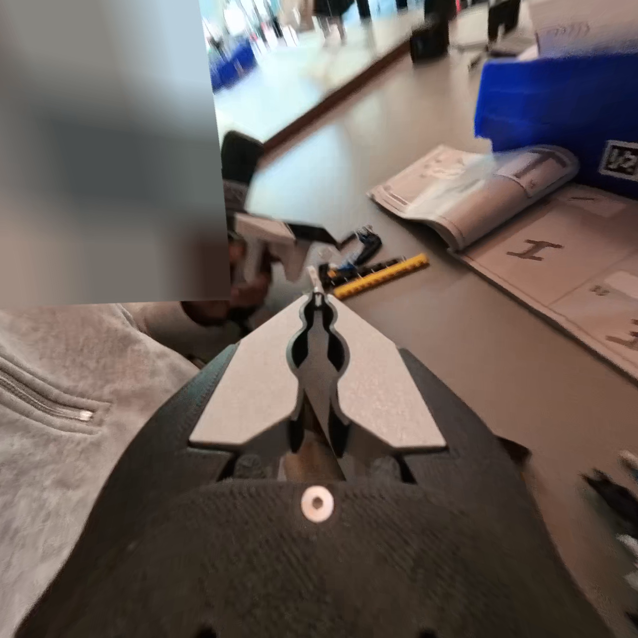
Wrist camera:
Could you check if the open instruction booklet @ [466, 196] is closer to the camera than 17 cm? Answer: No.
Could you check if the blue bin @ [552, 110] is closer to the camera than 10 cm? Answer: No.
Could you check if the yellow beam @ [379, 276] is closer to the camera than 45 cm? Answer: Yes.
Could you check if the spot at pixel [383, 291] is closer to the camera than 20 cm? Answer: No.
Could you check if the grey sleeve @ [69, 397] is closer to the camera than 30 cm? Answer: Yes.
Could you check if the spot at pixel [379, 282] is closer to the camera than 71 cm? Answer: Yes.
